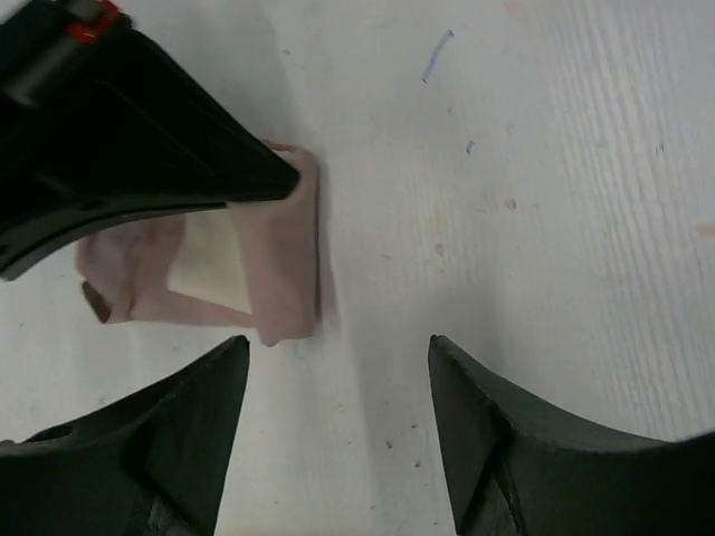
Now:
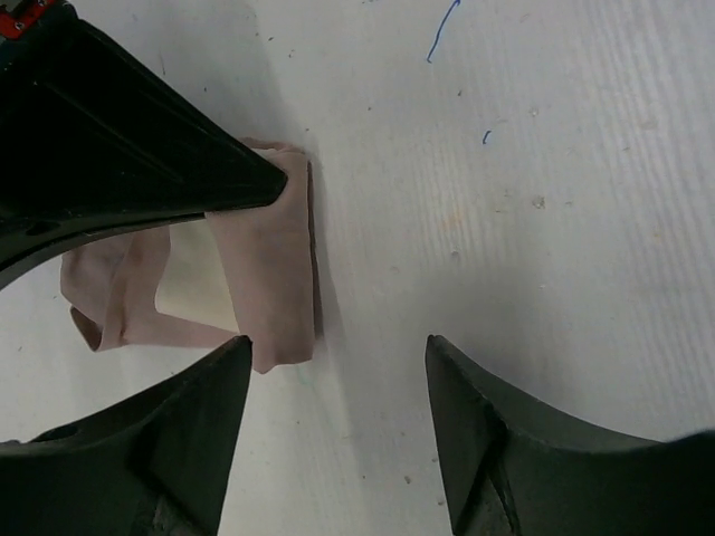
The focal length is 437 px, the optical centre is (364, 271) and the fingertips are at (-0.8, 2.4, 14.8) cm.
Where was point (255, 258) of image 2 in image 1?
[269, 245]
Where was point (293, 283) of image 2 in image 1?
[299, 268]
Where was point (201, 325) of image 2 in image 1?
[213, 304]
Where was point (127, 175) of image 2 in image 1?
[166, 165]
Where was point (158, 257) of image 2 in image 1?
[172, 240]
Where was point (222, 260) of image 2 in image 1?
[240, 245]
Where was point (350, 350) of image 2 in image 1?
[343, 327]
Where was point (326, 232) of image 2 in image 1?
[328, 224]
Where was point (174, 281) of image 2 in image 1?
[188, 263]
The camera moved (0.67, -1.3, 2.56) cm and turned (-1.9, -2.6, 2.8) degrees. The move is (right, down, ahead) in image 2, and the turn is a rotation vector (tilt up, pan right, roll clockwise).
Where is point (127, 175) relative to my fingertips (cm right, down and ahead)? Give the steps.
In image 1: (166, 165)
Lens distortion: small
With the camera's turn undone = (166, 165) rotated by (1.9, 2.6, -2.8) degrees = (183, 161)
Parallax in x = 183 - 127 = 56 px
Pixels from centre = 183 - 364 = -181 px
Depth = (focal length * move right - pixels from centre * move ahead) / parallax = (437 * 0.67 - (-181) * 2.56) / 56 = (292.79 - (-463.36)) / 56 = 756.15 / 56 = 13.5 cm
Right of the camera = (x - centre x) * depth / focal length = (127 - 364) * 13.5 / 437 = -7.3 cm
Down from the camera = (y - centre y) * depth / focal length = (175 - 271) * 13.5 / 437 = -3.0 cm
Offset = (right, down, depth) - fingertips = (-7.3, -3.0, 13.5) - (-0.8, 2.4, 14.8) = (-6.5, -5.4, -1.3) cm
Between the fingers? no
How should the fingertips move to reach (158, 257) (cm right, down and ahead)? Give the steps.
In image 1: (172, 240)
Lens distortion: small
With the camera's turn undone = (172, 240) rotated by (1.9, 2.6, -2.8) degrees = (193, 235)
Parallax in x = 193 - 158 = 35 px
Pixels from centre = 193 - 364 = -171 px
Depth = (focal length * move right - pixels from centre * move ahead) / parallax = (437 * 0.67 - (-171) * 2.56) / 35 = (292.79 - (-437.76)) / 35 = 730.55 / 35 = 20.9 cm
Right of the camera ≈ -10.0 cm
Down from the camera ≈ -0.7 cm
Offset = (right, down, depth) - fingertips = (-10.0, -0.7, 20.9) - (-0.8, 2.4, 14.8) = (-9.2, -3.1, 6.1) cm
Between the fingers? no
